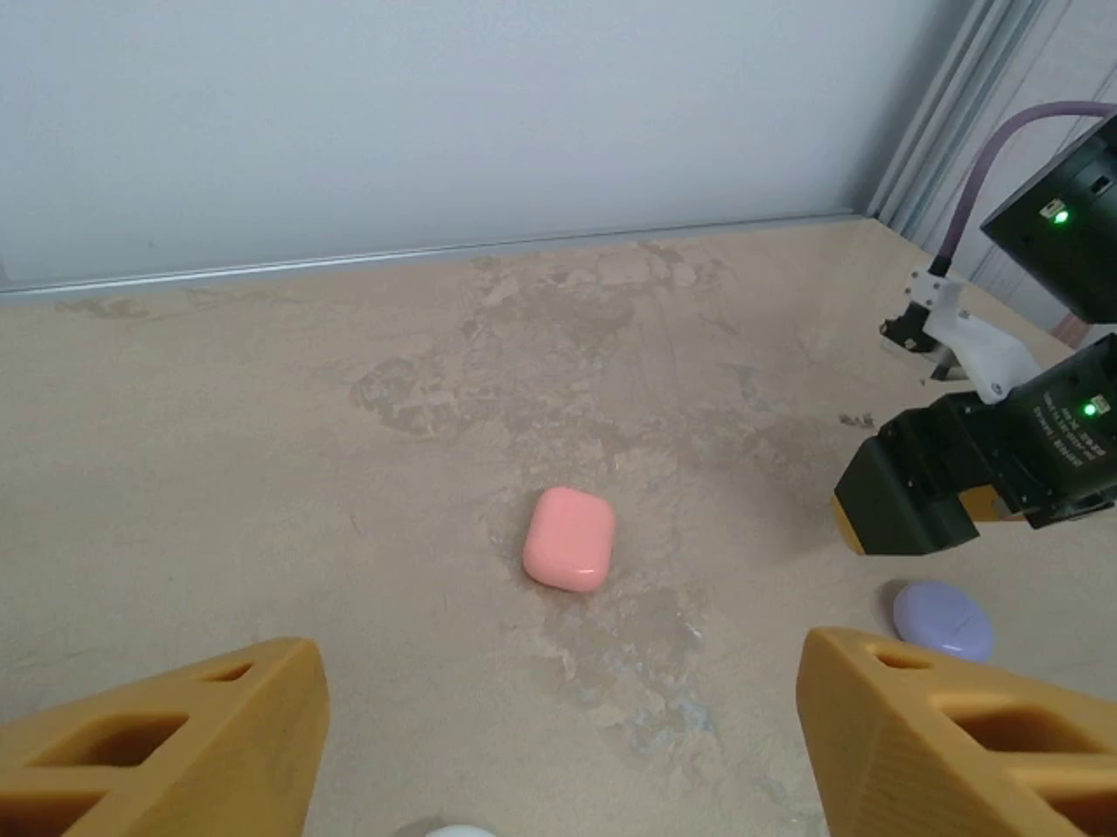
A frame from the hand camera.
**For someone behind the camera facing the same way, is the purple case seen at <943, 618> on their left-hand side?**
no

**If the photo were rotated a quarter turn counterclockwise, would the purple case seen at <943, 618> end up nearer the top or bottom?**
top

